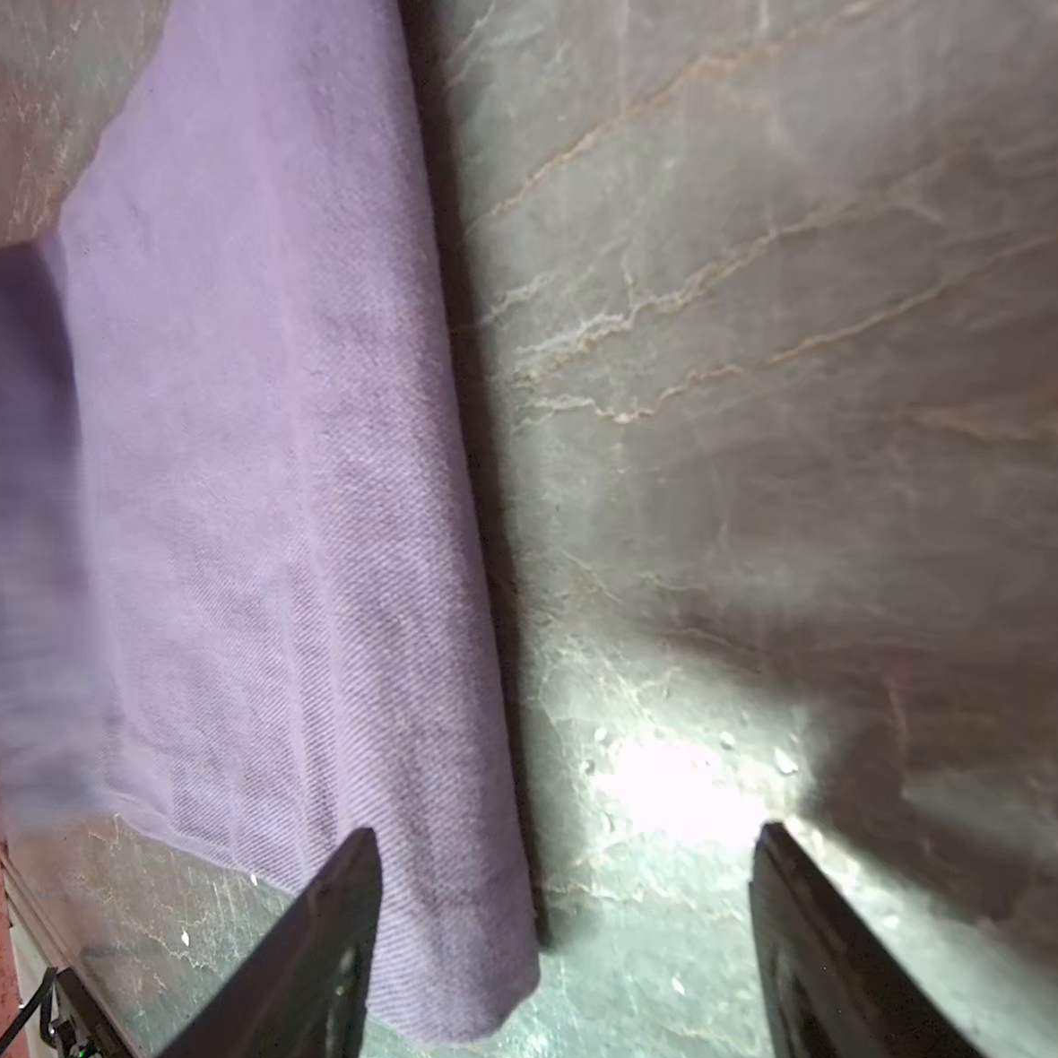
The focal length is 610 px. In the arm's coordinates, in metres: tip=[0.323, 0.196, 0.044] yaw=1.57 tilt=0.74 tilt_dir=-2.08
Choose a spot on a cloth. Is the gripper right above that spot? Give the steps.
Cloth: at (159, 412)
Where the gripper would land: (663, 784)
Gap right in the image ≈ -0.164 m
Gap up in the image ≈ 0.071 m
Image right, in the arm's axes = (cos(yaw), sin(yaw)) = (cos(1.57), sin(1.57)) = (0.001, 1.000)
Image up, in the arm's axes = (-sin(yaw), cos(yaw)) = (-1.000, 0.001)
Move = gap right × image right + gap up × image up = -0.164 × (0.001, 1.000) + 0.071 × (-1.000, 0.001) = (-0.071, -0.164) m
Target = tip + move = (0.323, 0.196) + (-0.071, -0.164) = (0.252, 0.032) m
Length of the move = √((-0.071)² + (-0.164)²) = 0.179 m
Lined up (within 0.02 m)? 0.179 ≥ 0.02, so no
